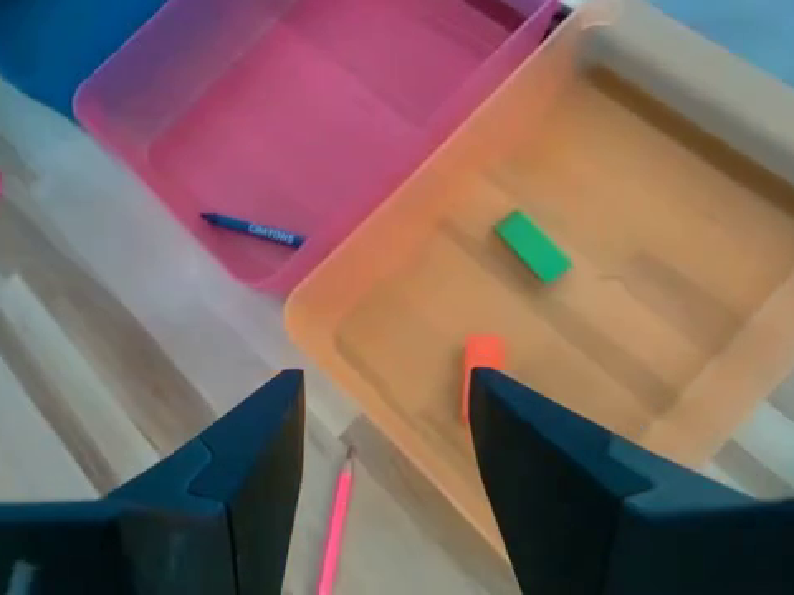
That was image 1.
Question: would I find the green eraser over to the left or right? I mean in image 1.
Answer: Right

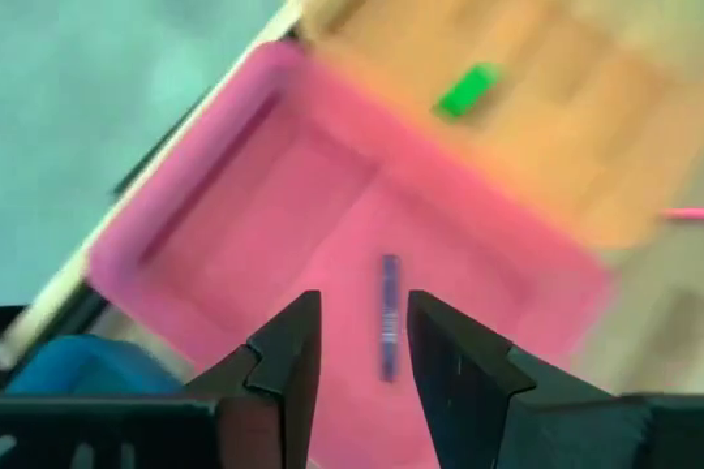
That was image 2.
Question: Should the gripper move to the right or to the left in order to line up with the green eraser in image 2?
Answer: Right

